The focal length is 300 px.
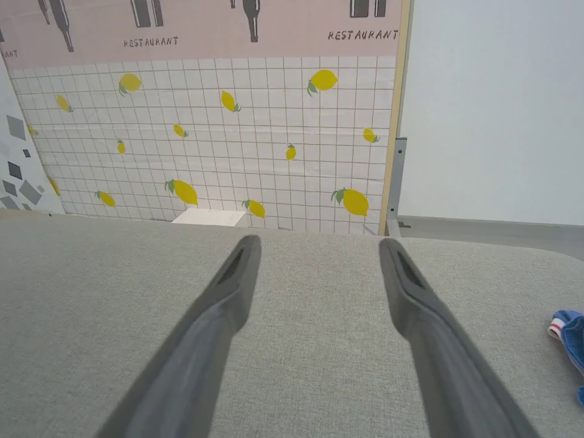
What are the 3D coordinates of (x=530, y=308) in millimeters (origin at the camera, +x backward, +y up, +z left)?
(-306, -97, -259)

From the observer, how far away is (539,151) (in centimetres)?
90.9

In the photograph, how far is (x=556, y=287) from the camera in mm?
337

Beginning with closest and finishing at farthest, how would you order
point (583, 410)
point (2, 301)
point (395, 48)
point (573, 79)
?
point (583, 410)
point (2, 301)
point (395, 48)
point (573, 79)

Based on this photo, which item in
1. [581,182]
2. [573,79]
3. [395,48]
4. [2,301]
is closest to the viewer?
[2,301]

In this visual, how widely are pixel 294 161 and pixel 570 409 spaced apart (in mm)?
815

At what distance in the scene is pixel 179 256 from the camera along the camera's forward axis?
0.42m

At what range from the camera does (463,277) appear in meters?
0.36

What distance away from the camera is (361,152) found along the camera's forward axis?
86.8cm

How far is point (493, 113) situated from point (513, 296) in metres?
0.80

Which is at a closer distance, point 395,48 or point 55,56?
point 395,48

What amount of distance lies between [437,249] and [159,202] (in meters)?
0.99

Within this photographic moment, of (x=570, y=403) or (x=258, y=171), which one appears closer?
(x=570, y=403)

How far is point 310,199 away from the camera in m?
0.98

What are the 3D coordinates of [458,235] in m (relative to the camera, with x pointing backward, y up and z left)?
(-1.096, -0.061, -0.631)

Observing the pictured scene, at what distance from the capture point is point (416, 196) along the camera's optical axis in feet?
3.52

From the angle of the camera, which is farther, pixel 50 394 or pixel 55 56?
pixel 55 56

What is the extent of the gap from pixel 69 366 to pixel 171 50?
33.96 inches

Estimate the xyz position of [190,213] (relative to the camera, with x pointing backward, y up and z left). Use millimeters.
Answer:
(-1068, 18, 347)

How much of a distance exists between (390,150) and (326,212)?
0.28m

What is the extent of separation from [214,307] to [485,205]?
1.19m

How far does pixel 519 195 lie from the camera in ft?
3.23

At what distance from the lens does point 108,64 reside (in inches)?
36.33
